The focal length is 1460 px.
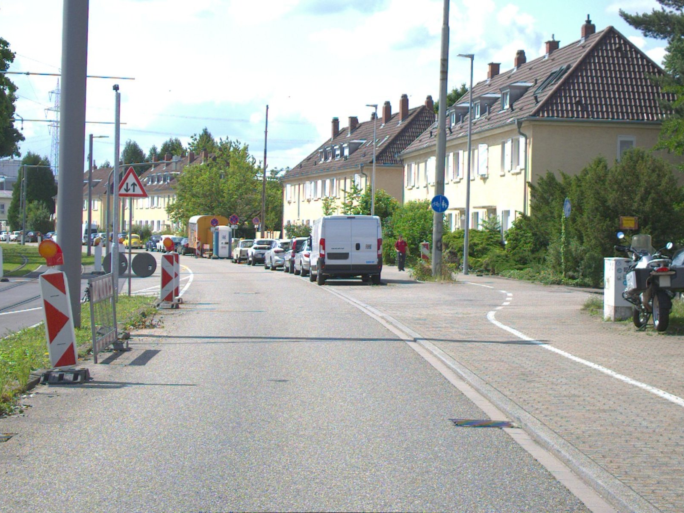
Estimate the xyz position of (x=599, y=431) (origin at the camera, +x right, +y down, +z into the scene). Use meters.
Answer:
(2.02, 1.36, 11.53)

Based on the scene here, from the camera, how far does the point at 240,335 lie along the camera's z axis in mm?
23045

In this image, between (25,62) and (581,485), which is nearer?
(581,485)

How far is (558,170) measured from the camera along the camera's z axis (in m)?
57.7

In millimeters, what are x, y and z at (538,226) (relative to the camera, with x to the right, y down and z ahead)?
(7232, -1111, 54135)

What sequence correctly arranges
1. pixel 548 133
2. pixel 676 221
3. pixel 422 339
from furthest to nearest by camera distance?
pixel 548 133
pixel 676 221
pixel 422 339

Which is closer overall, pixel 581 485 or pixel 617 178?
pixel 581 485

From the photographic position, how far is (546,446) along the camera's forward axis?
10.9 meters

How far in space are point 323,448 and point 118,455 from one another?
147 cm

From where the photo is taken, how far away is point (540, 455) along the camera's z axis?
1047 centimetres

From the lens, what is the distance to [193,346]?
829 inches

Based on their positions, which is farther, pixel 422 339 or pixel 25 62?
pixel 25 62

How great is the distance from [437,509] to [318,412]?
4.50 meters

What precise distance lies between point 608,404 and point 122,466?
528 centimetres

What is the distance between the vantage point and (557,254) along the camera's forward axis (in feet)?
166

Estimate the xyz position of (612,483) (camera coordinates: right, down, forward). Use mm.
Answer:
(1663, 1383, 9033)

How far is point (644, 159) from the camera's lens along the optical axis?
4777cm

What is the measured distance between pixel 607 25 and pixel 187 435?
54486 mm

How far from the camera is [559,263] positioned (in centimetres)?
5316

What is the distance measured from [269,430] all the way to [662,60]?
5092 centimetres

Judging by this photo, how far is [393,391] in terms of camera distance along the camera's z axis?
14609 mm

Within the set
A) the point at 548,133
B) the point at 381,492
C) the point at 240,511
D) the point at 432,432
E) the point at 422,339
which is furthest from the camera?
the point at 548,133

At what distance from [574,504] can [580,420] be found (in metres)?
3.69
